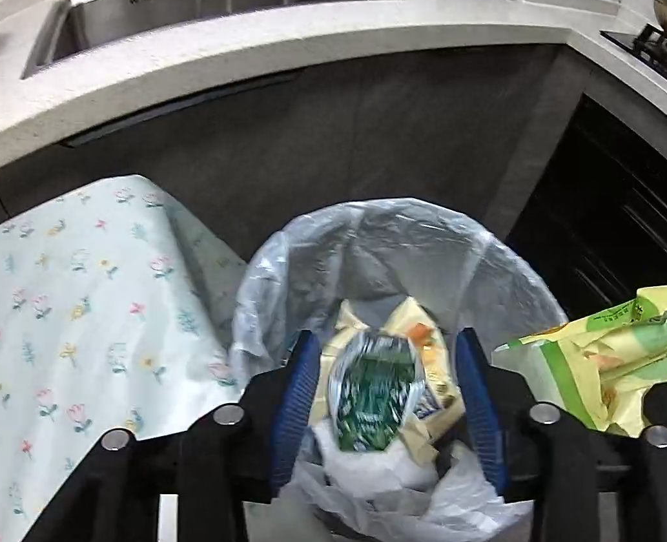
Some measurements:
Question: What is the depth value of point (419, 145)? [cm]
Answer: 68.5 cm

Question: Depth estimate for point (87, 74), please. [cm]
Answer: 32.9 cm

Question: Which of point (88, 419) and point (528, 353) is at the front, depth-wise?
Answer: point (528, 353)

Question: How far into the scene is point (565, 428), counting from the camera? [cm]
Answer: 6.6 cm

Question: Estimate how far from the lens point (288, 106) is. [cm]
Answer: 47.7 cm

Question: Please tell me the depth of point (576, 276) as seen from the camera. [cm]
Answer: 90.7 cm

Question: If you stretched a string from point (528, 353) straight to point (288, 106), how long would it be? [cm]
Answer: 42.5 cm

